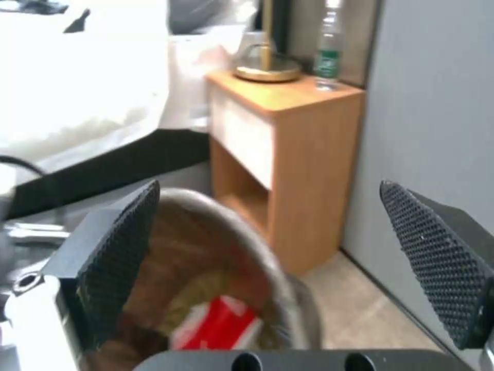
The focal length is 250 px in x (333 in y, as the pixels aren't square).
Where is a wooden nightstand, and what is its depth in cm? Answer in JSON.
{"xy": [285, 138], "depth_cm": 58.3}
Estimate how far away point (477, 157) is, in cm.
49.3
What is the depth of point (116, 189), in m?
0.822
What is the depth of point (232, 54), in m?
0.829
